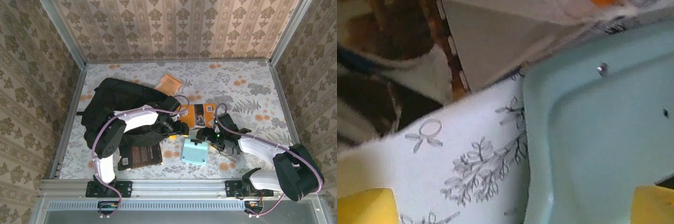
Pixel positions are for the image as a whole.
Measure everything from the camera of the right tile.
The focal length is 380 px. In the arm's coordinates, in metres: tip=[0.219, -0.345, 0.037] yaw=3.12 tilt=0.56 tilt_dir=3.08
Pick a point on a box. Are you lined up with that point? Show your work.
Box: at (650, 113)
Going straight down, the gripper lands at: (472, 153)
Gap right in the image ~ 0.051 m
Gap up in the image ~ 0.006 m
Image right, in the arm's axes = (cos(yaw), sin(yaw)) = (cos(3.12), sin(3.12)) = (-1.000, 0.022)
Image up, in the arm's axes = (-sin(yaw), cos(yaw)) = (-0.022, -1.000)
Move = gap right * image right + gap up * image up = 0.051 * (-1.000, 0.022) + 0.006 * (-0.022, -1.000) = (-0.051, -0.005) m
New position = tip + move = (0.219, -0.345) + (-0.051, -0.005) = (0.168, -0.350) m
Length of the move = sqrt((-0.051)**2 + (-0.005)**2) = 0.051 m
Lined up (within 0.02 m)? 0.051 >= 0.02, so no
